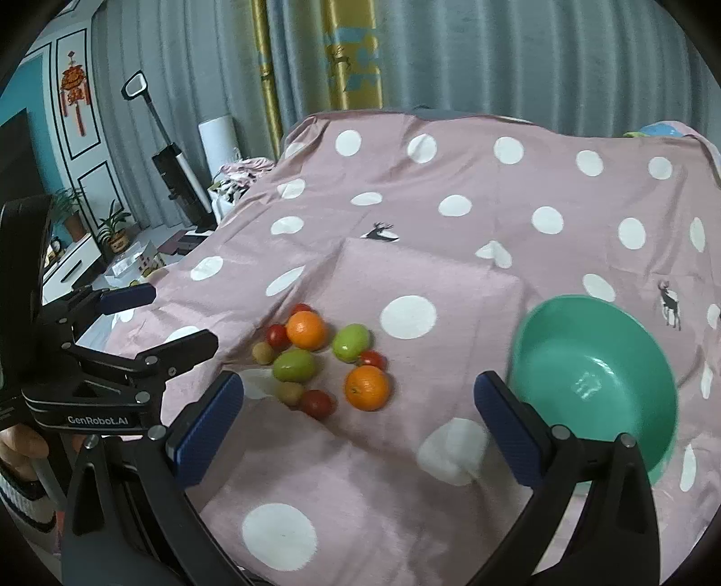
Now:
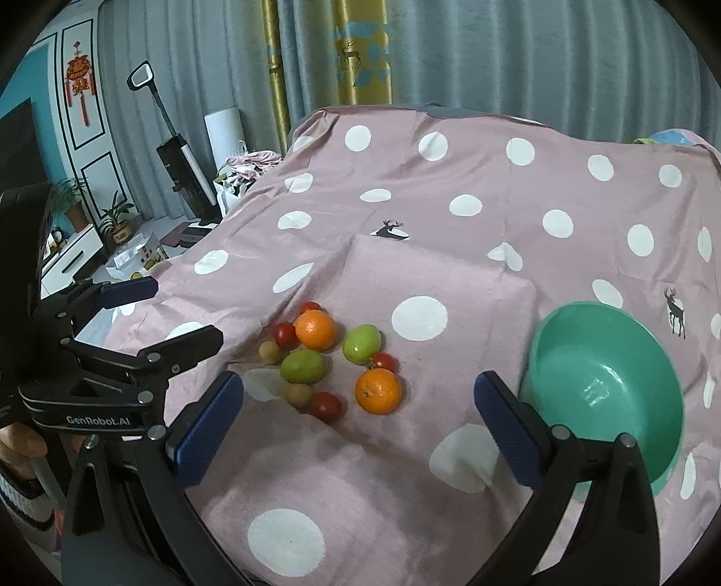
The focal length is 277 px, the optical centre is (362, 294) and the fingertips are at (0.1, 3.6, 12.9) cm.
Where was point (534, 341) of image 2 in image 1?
[519, 334]
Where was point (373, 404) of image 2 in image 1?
[361, 400]
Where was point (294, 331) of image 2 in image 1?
[285, 333]
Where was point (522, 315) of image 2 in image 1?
[510, 311]
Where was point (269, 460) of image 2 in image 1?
[262, 456]
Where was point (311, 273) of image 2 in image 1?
[302, 276]
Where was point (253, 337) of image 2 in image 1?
[246, 339]
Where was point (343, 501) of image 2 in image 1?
[335, 496]
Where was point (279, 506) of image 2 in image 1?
[272, 501]
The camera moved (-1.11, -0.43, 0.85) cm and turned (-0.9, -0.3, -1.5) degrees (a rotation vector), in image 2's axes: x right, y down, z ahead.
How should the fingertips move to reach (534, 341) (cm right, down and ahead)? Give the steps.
Match in image 1: (519, 334)
Lens distortion: too large to triangulate
Depth by eye: about 19.8 cm
Right of the camera: about 14.5 cm
Down from the camera: about 4.0 cm
Offset = (right, down, depth) - fingertips = (14.5, 4.0, 19.8) - (0.1, 3.6, 12.9) = (14.4, 0.4, 6.9) cm
Is that point where the fingertips would close? no
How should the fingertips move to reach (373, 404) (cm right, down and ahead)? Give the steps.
Match in image 1: (361, 400)
Lens distortion: small
Without the rotation = (361, 400) rotated by (0.9, 0.3, 1.5) degrees = (360, 395)
Shift in x = 360 - 373 = -13 px
Pixels from centre = 360 - 362 = -2 px
Depth = (focal length * move right - pixels from centre * move ahead) / shift = (277 * (-1.11) - (-2) * 0.85) / (-13) = (-307.47 - (-1.7)) / (-13) = -305.77 / (-13) = 23.5 cm
Right of the camera: about 1.0 cm
Down from the camera: about 10.0 cm
Offset = (right, down, depth) - fingertips = (1.0, 10.0, 23.5) - (0.1, 3.6, 12.9) = (0.9, 6.4, 10.6) cm
Is that point where the fingertips would close? no
